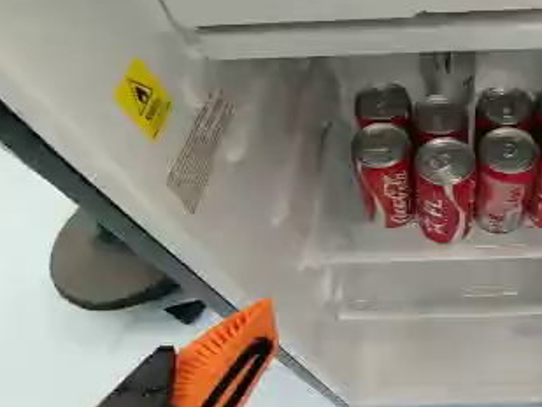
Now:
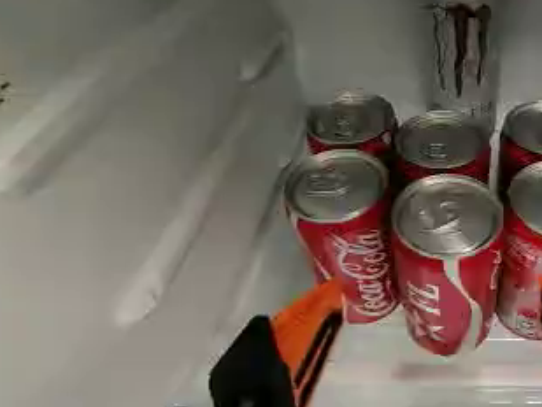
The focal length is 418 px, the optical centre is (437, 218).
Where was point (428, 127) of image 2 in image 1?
[430, 107]
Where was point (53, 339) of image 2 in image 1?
[255, 230]
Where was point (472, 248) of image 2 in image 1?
[459, 179]
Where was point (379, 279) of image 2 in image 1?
[405, 199]
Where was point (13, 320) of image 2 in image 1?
[245, 219]
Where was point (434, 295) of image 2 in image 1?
[438, 205]
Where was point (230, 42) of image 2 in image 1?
hidden
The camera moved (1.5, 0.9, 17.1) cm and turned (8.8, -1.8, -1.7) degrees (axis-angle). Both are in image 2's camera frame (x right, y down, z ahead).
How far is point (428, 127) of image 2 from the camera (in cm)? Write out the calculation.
Same point in image 1: (430, 107)
Lens distortion: small
Corrected for the turn = (430, 107) rotated by (-8.8, 1.8, 1.7) degrees = (445, 174)
Disparity in y = 174 - 127 = 47 px
Pixels from centre = 174 - 218 = -44 px
Depth = (focal length · move down - pixels from centre · move ahead) / disparity = (418 · 0.9 - (-44) · 17.1) / 47 = (376.2 - (-752.4)) / 47 = 1128.6 / 47 = 24.0 cm
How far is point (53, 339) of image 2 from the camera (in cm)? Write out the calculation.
Same point in image 1: (255, 230)
Lens distortion: too large to triangulate
Depth ≈ 16.0 cm
